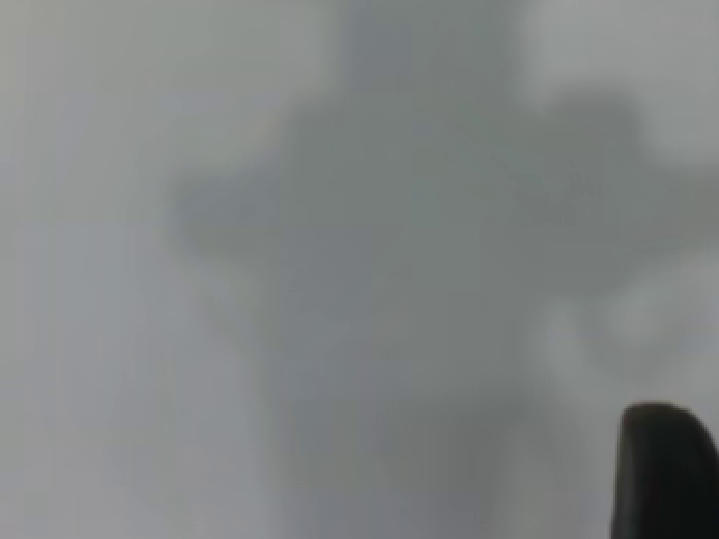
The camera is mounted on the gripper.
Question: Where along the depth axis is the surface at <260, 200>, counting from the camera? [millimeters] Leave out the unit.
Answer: 371

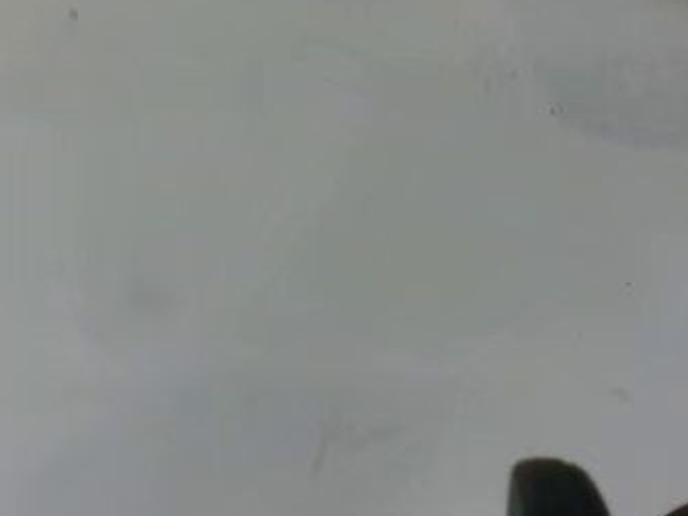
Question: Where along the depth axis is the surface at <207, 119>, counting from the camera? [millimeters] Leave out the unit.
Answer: 481

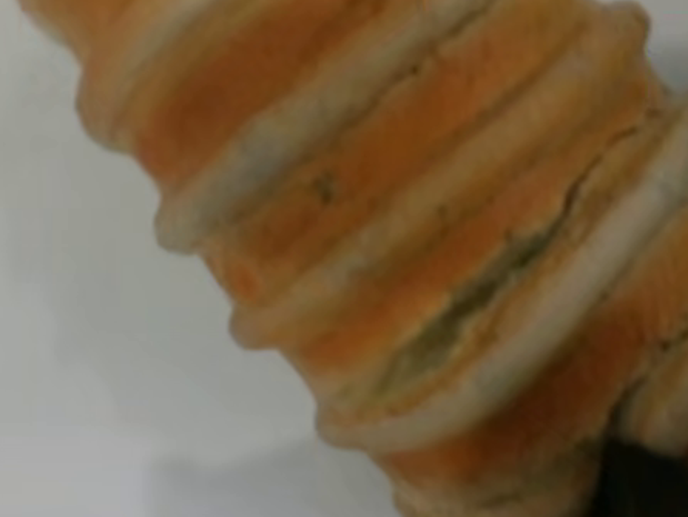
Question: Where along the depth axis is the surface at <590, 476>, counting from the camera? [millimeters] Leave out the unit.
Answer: 114

